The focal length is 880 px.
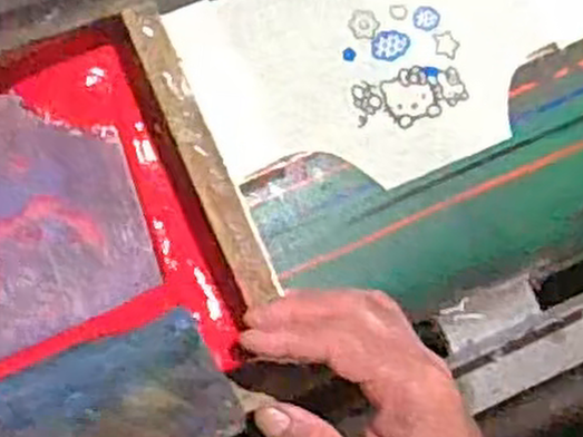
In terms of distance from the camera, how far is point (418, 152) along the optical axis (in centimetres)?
56.0

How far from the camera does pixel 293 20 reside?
22.23 inches

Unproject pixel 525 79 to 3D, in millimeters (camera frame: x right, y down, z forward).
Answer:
(147, -87, 581)

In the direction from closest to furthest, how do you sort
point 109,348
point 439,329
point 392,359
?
point 392,359
point 109,348
point 439,329

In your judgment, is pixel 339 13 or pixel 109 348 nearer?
pixel 109 348

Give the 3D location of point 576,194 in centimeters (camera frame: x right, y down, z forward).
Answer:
(18.0, -1.4, 58.1)

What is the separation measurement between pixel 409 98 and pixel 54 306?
0.833 ft

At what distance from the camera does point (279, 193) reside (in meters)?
0.538

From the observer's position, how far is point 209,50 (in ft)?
1.806

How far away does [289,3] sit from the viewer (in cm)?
56.7

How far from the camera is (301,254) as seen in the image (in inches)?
20.87

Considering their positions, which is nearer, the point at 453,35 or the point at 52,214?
the point at 52,214

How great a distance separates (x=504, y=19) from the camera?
589mm

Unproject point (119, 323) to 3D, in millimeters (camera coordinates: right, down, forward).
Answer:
(-99, 61, 498)

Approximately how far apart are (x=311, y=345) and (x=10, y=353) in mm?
186

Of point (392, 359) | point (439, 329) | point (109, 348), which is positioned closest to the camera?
point (392, 359)

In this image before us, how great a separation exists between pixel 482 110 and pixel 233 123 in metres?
0.157

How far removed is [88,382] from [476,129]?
0.936 feet

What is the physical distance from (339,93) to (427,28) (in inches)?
2.84

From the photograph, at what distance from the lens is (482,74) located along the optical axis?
0.576m

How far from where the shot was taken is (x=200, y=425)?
0.438 m

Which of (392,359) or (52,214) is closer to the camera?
(392,359)

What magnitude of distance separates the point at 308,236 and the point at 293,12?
144 millimetres
